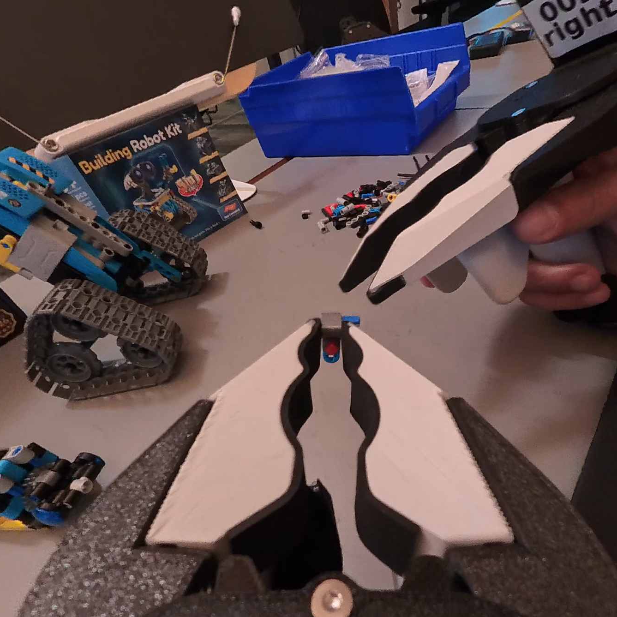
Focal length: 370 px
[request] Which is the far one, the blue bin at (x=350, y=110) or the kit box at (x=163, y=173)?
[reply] The blue bin.
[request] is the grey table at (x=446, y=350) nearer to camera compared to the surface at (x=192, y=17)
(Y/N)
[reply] Y.
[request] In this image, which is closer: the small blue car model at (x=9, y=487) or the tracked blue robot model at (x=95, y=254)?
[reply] The small blue car model.
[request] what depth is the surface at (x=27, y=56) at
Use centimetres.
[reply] Around 40.3cm.
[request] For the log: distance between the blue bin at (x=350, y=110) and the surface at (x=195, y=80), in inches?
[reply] Around 7.7in.
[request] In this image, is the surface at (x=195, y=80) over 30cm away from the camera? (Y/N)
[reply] Y.
